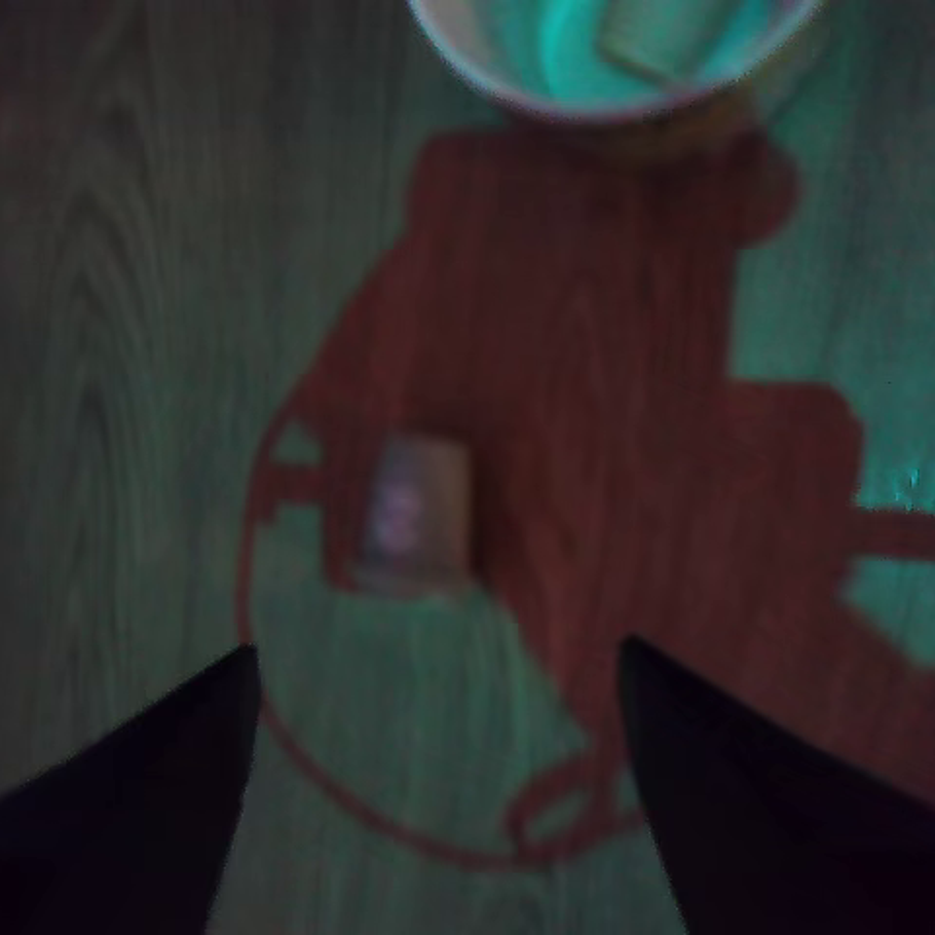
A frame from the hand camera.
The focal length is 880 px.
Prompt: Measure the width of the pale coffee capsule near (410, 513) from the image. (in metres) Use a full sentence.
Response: The physical width of the pale coffee capsule near (410, 513) comes out to 0.029 metres.

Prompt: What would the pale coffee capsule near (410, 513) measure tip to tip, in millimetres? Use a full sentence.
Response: The longest side of the pale coffee capsule near (410, 513) is approximately 44 millimetres.

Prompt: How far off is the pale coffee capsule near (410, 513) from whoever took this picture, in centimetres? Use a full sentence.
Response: The distance between the lens and the pale coffee capsule near (410, 513) is 23.7 centimetres.

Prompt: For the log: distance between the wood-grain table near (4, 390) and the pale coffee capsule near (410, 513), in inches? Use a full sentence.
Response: The direct distance between the wood-grain table near (4, 390) and the pale coffee capsule near (410, 513) works out to 7.0 inches.

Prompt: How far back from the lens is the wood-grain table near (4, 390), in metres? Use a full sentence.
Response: The wood-grain table near (4, 390) lies at roughly 0.325 metres from the camera.

